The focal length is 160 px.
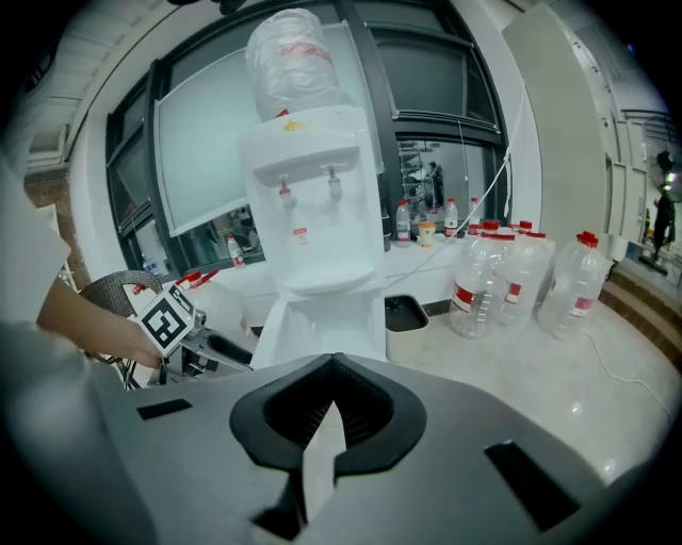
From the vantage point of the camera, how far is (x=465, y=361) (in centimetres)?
51.3

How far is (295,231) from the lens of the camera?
1.277ft

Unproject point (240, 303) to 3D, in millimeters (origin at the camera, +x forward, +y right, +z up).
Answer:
(730, -504, -156)

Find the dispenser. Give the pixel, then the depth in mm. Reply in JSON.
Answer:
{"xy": [321, 191], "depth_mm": 351}

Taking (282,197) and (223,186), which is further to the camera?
(223,186)

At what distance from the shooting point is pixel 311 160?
12.19 inches

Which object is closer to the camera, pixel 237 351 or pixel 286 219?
pixel 237 351

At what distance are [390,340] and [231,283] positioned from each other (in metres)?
0.796

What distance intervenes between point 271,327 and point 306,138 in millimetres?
424

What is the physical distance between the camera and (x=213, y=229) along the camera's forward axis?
1012 mm

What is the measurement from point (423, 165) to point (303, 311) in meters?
1.143

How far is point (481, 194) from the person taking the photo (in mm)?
968

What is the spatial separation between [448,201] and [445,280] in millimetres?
390

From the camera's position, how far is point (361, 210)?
1.208ft

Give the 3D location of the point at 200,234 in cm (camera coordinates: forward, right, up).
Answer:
(102.5, -110.5, 30.4)

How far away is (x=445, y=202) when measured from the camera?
0.990 metres

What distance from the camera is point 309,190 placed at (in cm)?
34.9

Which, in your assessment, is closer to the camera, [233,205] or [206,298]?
[206,298]
